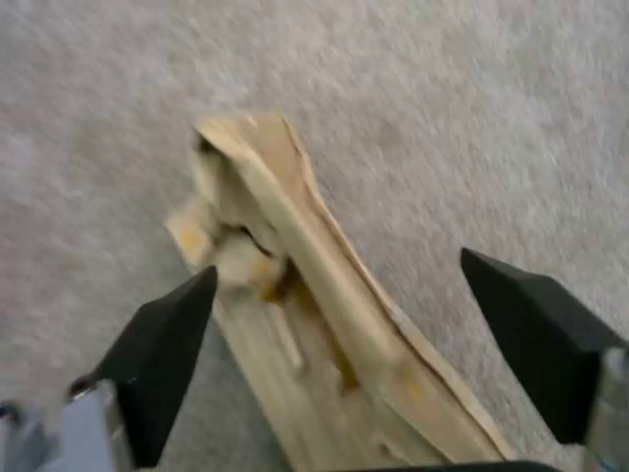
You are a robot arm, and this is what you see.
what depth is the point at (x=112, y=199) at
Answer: That's 160 millimeters.
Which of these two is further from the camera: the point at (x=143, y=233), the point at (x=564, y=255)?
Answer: The point at (x=564, y=255) lies farther out.
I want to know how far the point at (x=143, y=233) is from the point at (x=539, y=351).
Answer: Looks like 162 millimeters.
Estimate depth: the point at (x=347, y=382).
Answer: 110 millimeters from the camera.
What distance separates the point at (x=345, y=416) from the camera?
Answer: I'd say 110 millimeters.
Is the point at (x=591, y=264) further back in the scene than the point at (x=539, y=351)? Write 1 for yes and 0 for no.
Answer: 1
